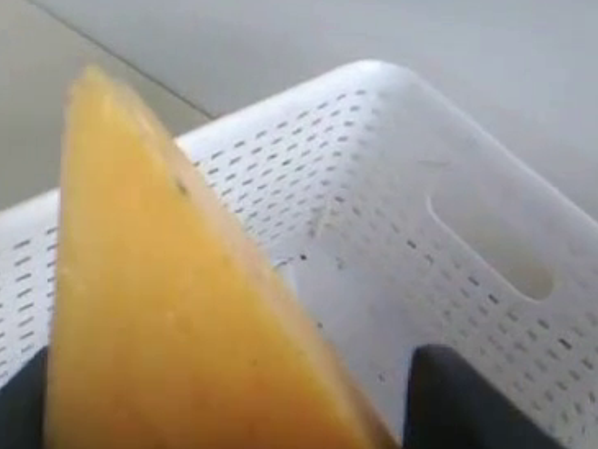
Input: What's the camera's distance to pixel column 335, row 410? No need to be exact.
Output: 92 millimetres
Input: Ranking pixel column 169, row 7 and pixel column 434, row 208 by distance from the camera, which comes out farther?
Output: pixel column 169, row 7
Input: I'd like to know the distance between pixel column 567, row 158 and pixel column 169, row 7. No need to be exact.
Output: 178 millimetres
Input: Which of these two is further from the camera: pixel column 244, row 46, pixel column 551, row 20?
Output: pixel column 244, row 46
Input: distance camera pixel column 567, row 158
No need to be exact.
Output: 301 millimetres
